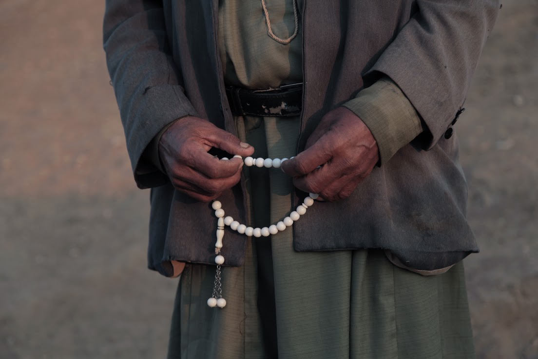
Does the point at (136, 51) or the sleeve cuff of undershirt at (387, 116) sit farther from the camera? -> point at (136, 51)
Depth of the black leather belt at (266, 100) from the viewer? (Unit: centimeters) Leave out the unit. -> 110.1
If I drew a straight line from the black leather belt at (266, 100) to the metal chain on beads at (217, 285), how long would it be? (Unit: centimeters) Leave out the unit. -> 26.4
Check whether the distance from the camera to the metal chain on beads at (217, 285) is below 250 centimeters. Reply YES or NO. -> YES
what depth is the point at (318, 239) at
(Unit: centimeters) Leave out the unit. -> 106.0
